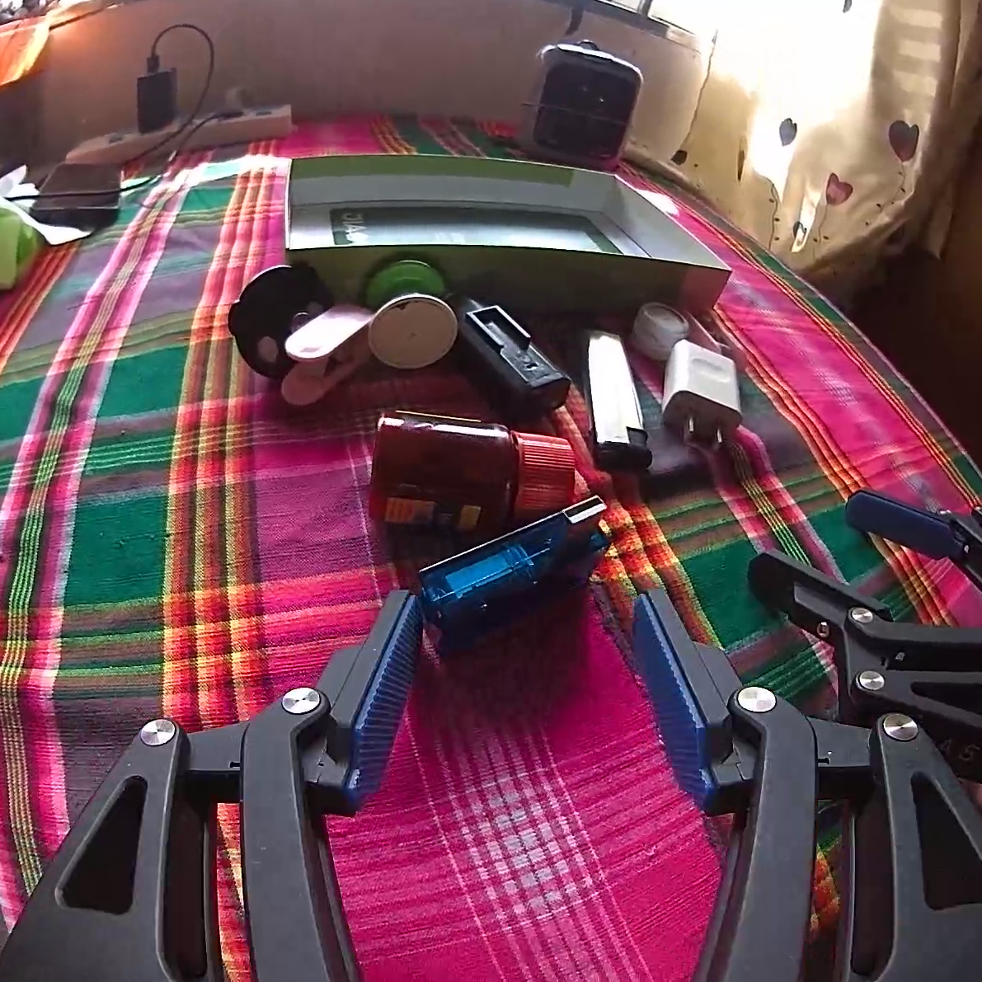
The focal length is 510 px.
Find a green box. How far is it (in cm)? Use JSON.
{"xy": [510, 232], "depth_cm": 30.2}
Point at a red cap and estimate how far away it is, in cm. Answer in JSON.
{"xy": [547, 470], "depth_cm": 14.1}
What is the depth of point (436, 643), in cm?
12.3
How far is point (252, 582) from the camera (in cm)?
12.5
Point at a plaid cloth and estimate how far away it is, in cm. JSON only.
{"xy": [107, 533], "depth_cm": 11.8}
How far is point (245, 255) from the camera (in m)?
0.227
